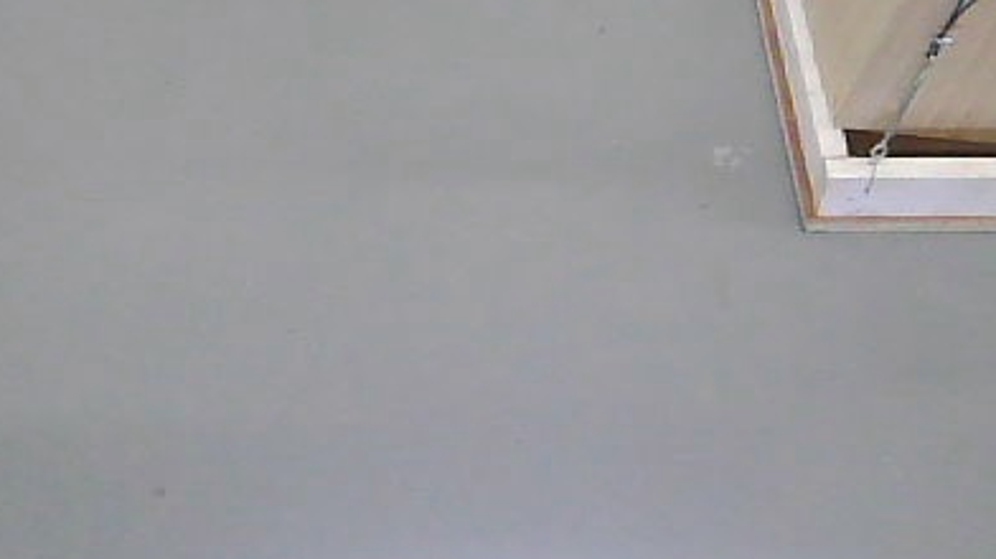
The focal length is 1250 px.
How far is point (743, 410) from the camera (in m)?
1.39
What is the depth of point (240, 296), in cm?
149.2
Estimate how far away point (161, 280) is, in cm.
149.8
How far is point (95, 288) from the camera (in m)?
1.50
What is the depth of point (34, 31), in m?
1.80
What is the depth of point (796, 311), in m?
1.46
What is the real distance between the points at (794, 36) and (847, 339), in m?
0.40
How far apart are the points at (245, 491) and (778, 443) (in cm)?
57.9
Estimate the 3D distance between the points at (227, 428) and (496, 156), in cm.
47.4
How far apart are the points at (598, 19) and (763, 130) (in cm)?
30.2
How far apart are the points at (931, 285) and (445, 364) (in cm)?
58.5
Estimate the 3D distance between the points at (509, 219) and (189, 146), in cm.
43.3
